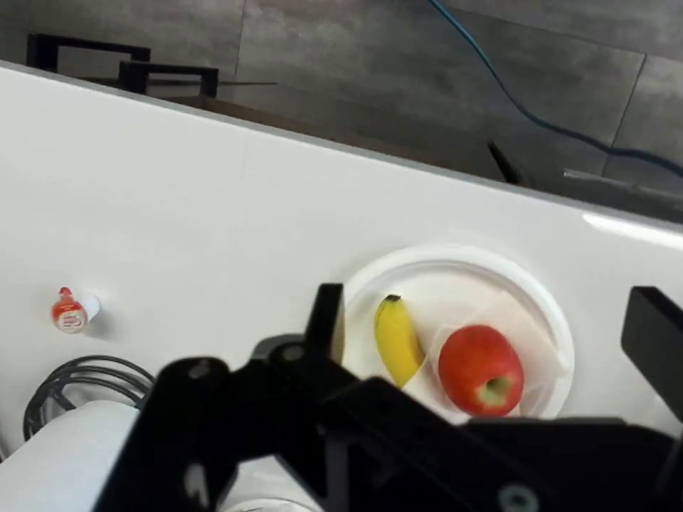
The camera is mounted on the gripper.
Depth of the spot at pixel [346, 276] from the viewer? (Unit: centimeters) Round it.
It's 47 centimeters away.
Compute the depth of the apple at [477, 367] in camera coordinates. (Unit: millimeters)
The depth is 402 millimeters.
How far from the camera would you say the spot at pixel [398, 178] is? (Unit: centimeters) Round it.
I'd say 43 centimeters.
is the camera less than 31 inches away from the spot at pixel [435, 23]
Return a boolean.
false
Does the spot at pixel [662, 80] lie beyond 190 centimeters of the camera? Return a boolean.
false
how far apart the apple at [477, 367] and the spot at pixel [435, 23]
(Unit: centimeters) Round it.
Approximately 100 centimeters.
